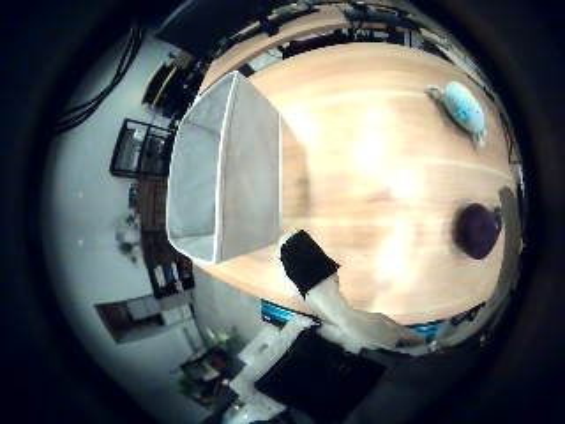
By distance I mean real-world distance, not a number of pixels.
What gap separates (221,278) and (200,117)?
0.498m

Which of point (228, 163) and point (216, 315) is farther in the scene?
point (216, 315)

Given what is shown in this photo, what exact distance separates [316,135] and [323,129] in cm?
1.9

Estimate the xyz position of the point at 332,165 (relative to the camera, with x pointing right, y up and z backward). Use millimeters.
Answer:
(100, 82, -236)

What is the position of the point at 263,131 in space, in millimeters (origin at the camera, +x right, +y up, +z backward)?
(-30, 145, -228)

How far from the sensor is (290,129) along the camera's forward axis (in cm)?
28.1

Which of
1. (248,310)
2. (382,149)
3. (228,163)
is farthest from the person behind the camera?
(248,310)

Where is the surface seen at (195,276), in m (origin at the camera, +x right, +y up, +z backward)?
(-1.562, -1.250, -2.014)

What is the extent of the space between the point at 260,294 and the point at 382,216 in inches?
13.26

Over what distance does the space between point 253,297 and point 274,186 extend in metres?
1.519

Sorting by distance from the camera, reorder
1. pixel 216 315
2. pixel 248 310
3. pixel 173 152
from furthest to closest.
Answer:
pixel 216 315 → pixel 248 310 → pixel 173 152

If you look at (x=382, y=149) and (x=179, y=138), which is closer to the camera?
(x=382, y=149)

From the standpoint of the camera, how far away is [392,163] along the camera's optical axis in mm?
180

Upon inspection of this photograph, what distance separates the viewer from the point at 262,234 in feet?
0.732

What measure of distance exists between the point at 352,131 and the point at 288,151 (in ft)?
0.458

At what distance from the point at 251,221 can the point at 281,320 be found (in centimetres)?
38.2

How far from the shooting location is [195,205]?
32.3cm

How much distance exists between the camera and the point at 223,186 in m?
0.151

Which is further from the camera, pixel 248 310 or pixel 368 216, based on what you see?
pixel 248 310

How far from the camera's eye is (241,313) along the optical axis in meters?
1.423

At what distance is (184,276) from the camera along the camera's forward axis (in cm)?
193.5

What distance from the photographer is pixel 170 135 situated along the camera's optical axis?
5.730 feet

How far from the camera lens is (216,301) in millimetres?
1690
